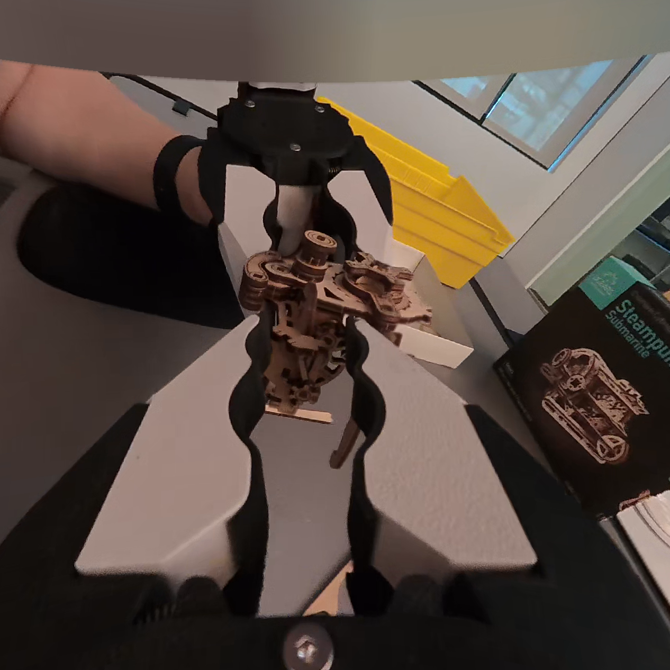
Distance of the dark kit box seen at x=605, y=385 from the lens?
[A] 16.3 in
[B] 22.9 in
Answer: [A]
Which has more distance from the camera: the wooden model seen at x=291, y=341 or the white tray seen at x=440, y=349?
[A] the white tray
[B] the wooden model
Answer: [A]
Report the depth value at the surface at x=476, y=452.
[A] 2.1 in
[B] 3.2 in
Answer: [B]
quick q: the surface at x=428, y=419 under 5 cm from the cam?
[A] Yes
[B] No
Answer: [B]
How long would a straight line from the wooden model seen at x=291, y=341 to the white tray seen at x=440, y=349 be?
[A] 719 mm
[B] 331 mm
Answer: [B]
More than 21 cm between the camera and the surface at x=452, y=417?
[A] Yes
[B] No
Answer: [B]
